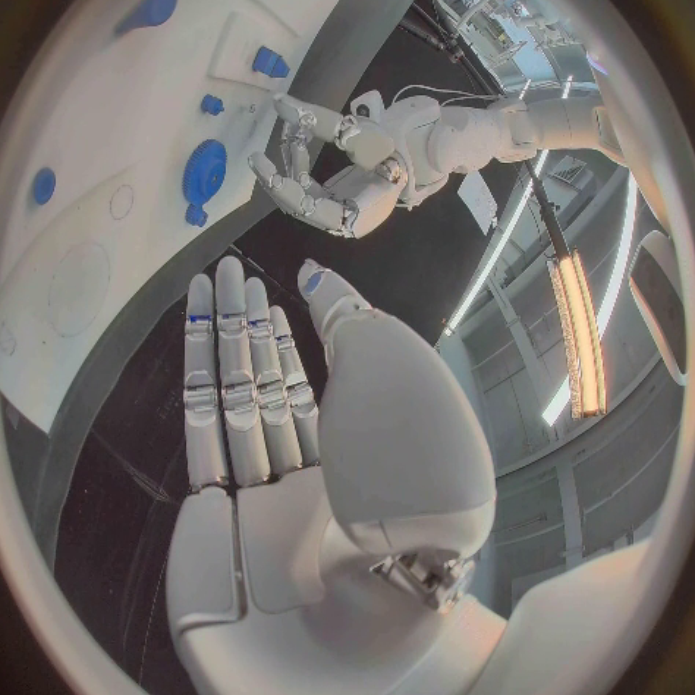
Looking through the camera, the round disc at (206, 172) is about 13.6 centimeters away.
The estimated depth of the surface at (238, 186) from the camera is 23.4 centimeters.
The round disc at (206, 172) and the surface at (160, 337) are 63.1 centimeters apart.
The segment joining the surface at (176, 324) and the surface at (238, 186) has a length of 55.1 centimeters.
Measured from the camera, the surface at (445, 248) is 91.4 centimeters away.
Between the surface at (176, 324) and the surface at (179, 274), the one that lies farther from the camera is the surface at (176, 324).
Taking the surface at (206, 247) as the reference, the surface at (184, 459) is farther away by 22.8 centimeters.
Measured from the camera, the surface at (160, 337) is 49.7 centimeters away.
